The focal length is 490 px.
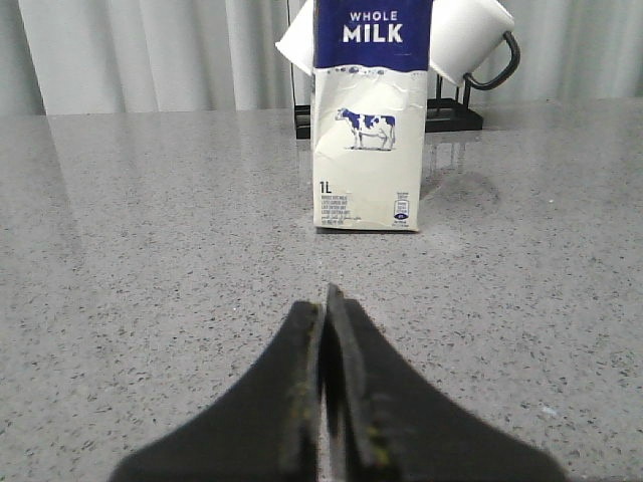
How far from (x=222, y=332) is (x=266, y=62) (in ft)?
1.864

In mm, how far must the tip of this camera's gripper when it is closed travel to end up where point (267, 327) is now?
143

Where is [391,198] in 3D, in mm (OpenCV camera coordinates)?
(47, -15, 335)

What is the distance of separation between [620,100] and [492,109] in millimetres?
195

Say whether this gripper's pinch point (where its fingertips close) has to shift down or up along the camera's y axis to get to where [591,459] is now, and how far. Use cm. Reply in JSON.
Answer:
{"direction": "down", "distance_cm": 5.2}

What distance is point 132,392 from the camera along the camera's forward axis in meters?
0.217

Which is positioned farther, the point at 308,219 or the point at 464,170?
the point at 464,170

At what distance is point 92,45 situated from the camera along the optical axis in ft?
2.342

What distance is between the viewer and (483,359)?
0.228 metres

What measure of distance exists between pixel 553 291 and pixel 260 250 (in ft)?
0.589

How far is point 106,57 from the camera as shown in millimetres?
724

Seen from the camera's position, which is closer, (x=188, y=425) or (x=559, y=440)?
(x=188, y=425)

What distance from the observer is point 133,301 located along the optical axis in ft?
0.925

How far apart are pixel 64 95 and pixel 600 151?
71.5 cm

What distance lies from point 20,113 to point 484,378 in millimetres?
791

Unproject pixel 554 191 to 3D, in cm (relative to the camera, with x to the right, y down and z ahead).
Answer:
(19.2, -2.5, 41.3)

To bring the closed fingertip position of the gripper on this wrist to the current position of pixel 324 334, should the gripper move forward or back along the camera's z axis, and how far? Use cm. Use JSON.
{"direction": "back", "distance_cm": 1.7}

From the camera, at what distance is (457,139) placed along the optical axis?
1.863 feet

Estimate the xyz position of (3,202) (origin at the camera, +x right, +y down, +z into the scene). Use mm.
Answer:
(-275, -16, 431)

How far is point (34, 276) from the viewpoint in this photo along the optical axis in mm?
312

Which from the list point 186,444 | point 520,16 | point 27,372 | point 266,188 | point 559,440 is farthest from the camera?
point 520,16

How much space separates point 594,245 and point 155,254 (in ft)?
0.948

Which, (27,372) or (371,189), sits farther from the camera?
(371,189)

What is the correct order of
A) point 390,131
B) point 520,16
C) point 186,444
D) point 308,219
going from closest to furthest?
point 186,444
point 390,131
point 308,219
point 520,16

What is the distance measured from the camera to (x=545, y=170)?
0.463m

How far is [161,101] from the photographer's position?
0.750 meters

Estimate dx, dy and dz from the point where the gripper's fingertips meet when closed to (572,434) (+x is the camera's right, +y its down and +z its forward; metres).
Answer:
(0.095, 0.048, 0.073)
